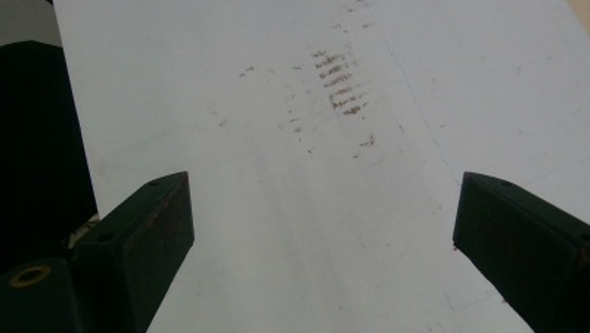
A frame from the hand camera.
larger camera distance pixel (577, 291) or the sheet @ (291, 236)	The sheet @ (291, 236).
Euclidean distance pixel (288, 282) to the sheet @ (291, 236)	4 cm.
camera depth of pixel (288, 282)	26 cm.
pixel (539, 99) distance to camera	31 cm.
